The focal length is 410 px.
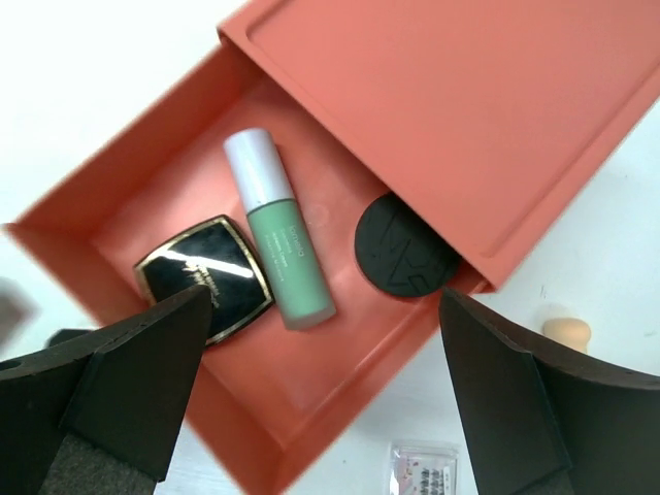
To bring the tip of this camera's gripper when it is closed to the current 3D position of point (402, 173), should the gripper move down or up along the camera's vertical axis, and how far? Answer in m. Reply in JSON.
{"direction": "up", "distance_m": 0.052}

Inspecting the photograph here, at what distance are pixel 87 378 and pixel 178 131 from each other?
0.183m

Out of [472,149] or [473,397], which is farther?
[472,149]

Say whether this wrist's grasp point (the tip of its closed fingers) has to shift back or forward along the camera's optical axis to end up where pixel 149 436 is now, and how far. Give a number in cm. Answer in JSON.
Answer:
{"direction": "back", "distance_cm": 4.6}

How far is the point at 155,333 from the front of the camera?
0.106 m

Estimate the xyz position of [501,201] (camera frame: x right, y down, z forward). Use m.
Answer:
(0.077, -0.020, 0.192)

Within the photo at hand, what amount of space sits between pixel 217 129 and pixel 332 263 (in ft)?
0.364

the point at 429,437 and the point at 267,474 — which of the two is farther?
the point at 429,437

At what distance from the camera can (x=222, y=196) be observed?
251mm

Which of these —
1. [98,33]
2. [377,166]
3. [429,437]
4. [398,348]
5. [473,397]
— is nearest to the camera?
[473,397]

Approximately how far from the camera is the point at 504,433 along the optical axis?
0.090 meters

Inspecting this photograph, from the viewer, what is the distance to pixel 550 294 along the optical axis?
0.415 metres

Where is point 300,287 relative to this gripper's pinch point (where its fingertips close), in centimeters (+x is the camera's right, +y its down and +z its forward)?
(-1.6, 0.5, 7.6)

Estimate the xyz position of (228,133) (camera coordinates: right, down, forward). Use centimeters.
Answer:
(-7.0, -7.0, 25.5)

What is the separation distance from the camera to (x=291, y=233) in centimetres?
22.7

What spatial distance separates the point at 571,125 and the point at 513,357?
16.4 cm

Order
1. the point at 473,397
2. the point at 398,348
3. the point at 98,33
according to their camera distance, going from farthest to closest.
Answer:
the point at 98,33 → the point at 398,348 → the point at 473,397

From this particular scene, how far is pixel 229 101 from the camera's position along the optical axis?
24.4cm

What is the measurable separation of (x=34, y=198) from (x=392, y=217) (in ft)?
1.173

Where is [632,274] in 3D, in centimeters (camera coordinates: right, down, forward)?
(31.4, 3.2, 42.8)

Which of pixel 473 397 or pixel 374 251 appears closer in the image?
pixel 473 397

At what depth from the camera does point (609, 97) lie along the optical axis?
0.206 metres

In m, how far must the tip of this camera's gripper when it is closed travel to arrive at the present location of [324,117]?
0.089

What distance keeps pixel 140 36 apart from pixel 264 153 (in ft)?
0.995

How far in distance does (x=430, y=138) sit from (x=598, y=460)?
15.8 cm

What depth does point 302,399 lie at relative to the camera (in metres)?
0.242

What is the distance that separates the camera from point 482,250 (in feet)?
0.614
